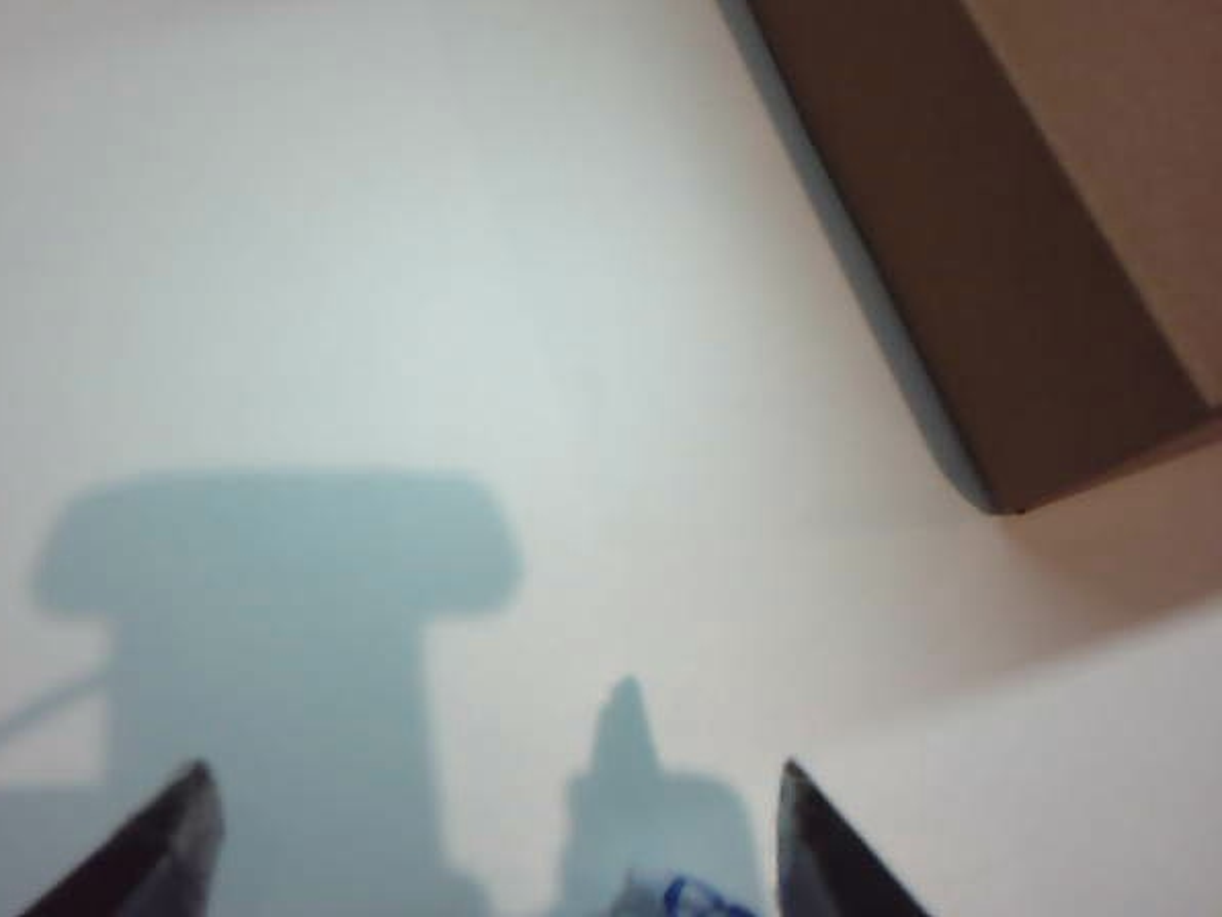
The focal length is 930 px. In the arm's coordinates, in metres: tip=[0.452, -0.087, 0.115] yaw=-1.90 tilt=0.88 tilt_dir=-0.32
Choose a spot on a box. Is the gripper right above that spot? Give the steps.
Box: pixel (976, 202)
Going straight down, the gripper lands at: (529, 798)
Offset right in the image: about 0.075 m
Offset up in the image: about 0.097 m
Image right, in the arm's axes = (cos(yaw), sin(yaw)) = (cos(-1.90), sin(-1.90)) = (-0.323, -0.946)
Image up, in the arm's axes = (-sin(yaw), cos(yaw)) = (0.946, -0.323)
Move = offset right * image right + offset up * image up = 0.075 * (-0.323, -0.946) + 0.097 * (0.946, -0.323) = (0.068, -0.102) m
Target = tip + move = (0.452, -0.087) + (0.068, -0.102) = (0.520, -0.189) m
Length of the move = sqrt(0.068^2 + (-0.102)^2) = 0.123 m
Lined up (within 0.02 m)? 0.123 >= 0.02, so no
